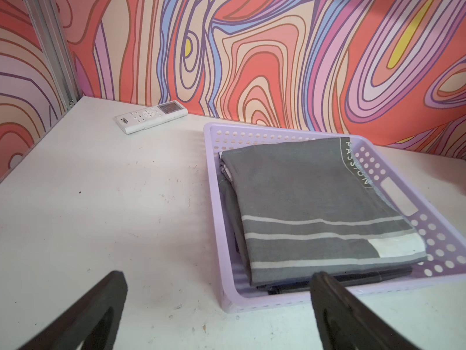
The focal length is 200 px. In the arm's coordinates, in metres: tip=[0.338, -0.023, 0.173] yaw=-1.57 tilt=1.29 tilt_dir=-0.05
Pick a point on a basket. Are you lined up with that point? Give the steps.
Basket: pixel (217, 196)
Where the gripper would land if lowered vertically: (189, 343)
Error right in the image ≈ 0.015 m
Error up in the image ≈ 0.118 m
Image right, in the arm's axes = (cos(yaw), sin(yaw)) = (cos(-1.57), sin(-1.57)) = (0.001, -1.000)
Image up, in the arm's axes = (-sin(yaw), cos(yaw)) = (1.000, 0.001)
Move = error right × image right + error up × image up = 0.015 × (0.001, -1.000) + 0.118 × (1.000, 0.001) = (0.118, -0.015) m
Goal = tip + move = (0.338, -0.023) + (0.118, -0.015) = (0.456, -0.038) m
Distance to move = √(0.118² + (-0.015)²) = 0.119 m
Lined up (within 0.02 m)? 0.119 ≥ 0.02, so no
